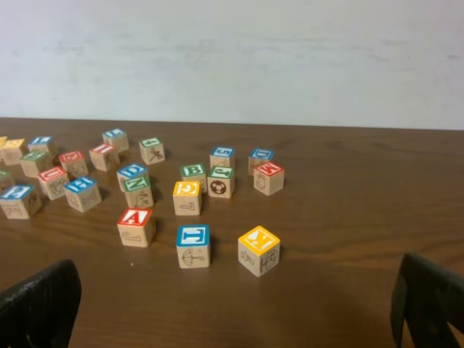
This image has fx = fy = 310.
The yellow block width?
[A] 26 millimetres
[B] 44 millimetres
B

distance from camera to the yellow block?
[A] 290 millimetres
[B] 133 millimetres
A

